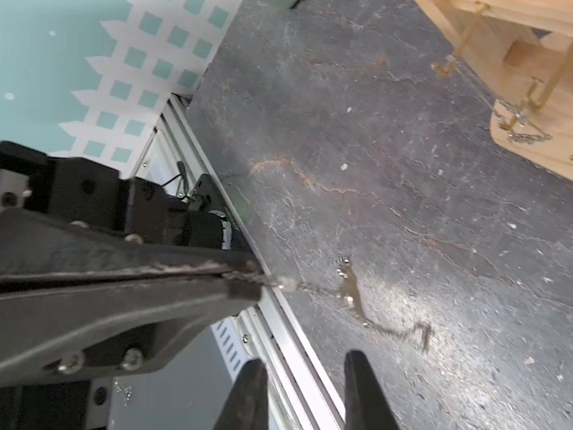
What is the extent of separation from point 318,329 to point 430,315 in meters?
0.125

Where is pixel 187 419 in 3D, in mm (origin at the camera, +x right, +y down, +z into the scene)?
(-129, 250, 562)

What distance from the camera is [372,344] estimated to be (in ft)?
1.232

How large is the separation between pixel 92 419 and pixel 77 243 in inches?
2.64

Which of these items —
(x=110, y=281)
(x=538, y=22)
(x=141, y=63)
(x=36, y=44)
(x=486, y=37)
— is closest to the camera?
(x=110, y=281)

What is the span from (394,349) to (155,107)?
0.576 meters

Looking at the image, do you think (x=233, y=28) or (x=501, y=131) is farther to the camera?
(x=233, y=28)

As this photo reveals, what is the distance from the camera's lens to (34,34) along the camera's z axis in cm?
55.8

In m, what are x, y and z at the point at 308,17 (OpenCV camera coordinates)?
(0.029, -0.237, 0.480)

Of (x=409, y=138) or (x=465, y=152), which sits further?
(x=409, y=138)

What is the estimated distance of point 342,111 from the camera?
0.427 m

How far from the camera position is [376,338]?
0.373m

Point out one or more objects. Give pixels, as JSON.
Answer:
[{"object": "thin necklace", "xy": [348, 291]}]

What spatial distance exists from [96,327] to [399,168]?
315 mm

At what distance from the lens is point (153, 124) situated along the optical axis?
2.425 ft

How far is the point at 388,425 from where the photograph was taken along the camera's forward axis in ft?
0.261

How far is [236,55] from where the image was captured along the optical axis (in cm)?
58.4

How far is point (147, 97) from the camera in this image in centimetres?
70.0
